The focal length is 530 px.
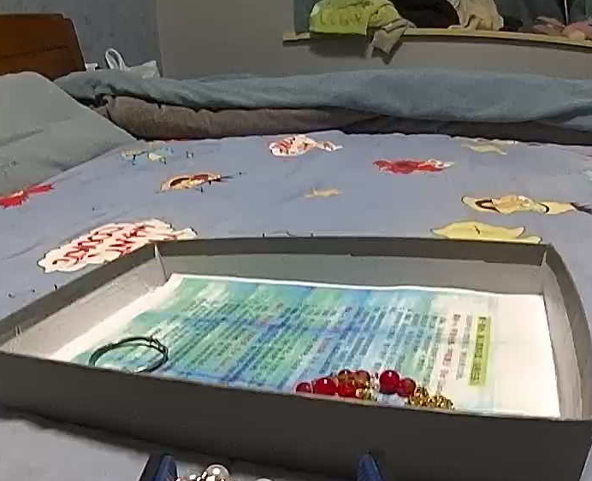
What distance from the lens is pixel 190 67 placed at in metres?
2.554

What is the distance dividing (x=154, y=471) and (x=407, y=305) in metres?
0.236

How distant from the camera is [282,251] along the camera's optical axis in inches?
14.62

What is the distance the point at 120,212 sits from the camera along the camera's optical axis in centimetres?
67.1

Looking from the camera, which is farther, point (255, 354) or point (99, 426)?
point (255, 354)

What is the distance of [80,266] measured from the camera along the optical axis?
467 millimetres

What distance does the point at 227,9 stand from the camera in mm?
2403

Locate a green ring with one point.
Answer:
(127, 351)

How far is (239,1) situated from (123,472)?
253.6 cm

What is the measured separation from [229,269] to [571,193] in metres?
0.461

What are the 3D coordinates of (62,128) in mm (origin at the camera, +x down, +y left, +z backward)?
(-296, 564, -1196)

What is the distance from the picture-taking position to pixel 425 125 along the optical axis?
46.54 inches

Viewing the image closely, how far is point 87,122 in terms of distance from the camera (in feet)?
4.236

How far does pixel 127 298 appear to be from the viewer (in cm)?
37.3

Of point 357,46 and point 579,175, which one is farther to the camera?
point 357,46

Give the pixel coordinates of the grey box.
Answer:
[582,367]

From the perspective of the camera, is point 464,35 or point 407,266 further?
point 464,35

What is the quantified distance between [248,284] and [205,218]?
235 mm

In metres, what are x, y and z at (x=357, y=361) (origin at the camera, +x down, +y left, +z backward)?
(0.060, -0.031, -0.258)
